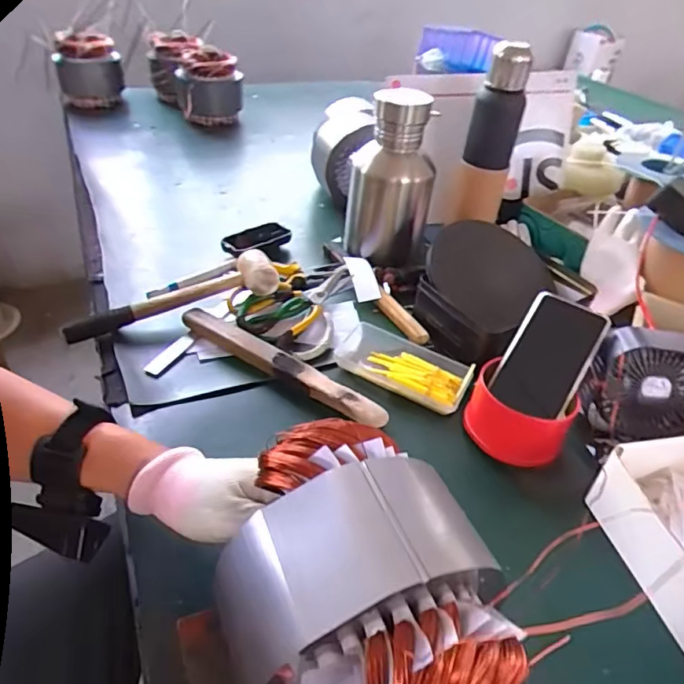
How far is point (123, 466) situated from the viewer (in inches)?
14.98

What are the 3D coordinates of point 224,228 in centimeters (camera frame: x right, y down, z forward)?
(-20.8, -20.2, 95.3)

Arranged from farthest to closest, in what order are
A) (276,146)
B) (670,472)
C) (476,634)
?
1. (276,146)
2. (670,472)
3. (476,634)

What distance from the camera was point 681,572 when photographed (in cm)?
38.6

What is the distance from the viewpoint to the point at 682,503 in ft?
1.56

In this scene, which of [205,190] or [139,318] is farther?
[205,190]

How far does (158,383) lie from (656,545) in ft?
1.60

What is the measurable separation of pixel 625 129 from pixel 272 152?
0.84 metres

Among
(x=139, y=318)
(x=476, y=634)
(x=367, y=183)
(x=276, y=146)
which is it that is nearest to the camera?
(x=476, y=634)

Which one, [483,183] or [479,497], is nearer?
[479,497]

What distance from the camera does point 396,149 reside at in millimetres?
729

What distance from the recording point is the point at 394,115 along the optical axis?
68.8 centimetres

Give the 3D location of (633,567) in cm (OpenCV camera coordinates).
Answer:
(22.4, 17.3, 41.3)

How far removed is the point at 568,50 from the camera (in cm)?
194.7

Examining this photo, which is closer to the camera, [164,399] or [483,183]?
[164,399]

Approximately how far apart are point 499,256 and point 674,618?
0.48 meters

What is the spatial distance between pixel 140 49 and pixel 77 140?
13.66 inches

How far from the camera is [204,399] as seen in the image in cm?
58.6

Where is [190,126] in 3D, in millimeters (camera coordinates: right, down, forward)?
(-359, -512, 1274)

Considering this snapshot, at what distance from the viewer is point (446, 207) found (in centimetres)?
89.3

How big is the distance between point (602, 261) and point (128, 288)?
0.67 meters

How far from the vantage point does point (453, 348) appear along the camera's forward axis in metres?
0.65

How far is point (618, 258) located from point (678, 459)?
357mm
